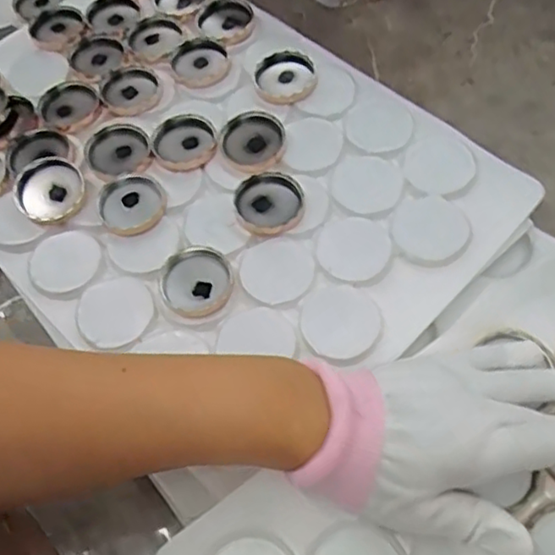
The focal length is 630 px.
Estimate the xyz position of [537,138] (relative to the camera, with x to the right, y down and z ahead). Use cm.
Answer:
(20.2, -10.8, 48.8)

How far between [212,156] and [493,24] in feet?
0.934

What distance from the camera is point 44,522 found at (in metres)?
0.378

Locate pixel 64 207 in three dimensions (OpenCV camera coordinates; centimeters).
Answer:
(-15.3, -5.0, 44.8)

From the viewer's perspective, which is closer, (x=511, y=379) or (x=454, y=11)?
(x=511, y=379)

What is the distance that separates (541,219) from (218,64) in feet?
0.916

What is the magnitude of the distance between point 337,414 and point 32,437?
0.464ft

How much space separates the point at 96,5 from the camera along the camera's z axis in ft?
1.816

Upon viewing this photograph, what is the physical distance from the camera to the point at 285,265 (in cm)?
42.2

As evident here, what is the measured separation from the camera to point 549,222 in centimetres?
45.4

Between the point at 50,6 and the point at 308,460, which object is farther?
the point at 50,6

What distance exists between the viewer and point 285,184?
44.7 centimetres

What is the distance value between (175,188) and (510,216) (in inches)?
9.29

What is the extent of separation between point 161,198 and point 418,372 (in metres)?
0.227

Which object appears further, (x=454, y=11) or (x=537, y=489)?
(x=454, y=11)

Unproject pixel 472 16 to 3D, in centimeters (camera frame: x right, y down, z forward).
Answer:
(17.4, -23.3, 55.8)

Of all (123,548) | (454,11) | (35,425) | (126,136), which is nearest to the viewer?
(35,425)

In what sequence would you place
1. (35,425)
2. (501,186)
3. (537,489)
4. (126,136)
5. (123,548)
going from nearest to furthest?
(35,425), (537,489), (123,548), (501,186), (126,136)

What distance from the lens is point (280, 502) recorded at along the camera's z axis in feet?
1.090

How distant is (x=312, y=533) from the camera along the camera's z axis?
12.96 inches

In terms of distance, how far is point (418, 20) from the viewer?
56.7 centimetres

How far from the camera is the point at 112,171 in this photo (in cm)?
46.2

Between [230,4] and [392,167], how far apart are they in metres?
0.215
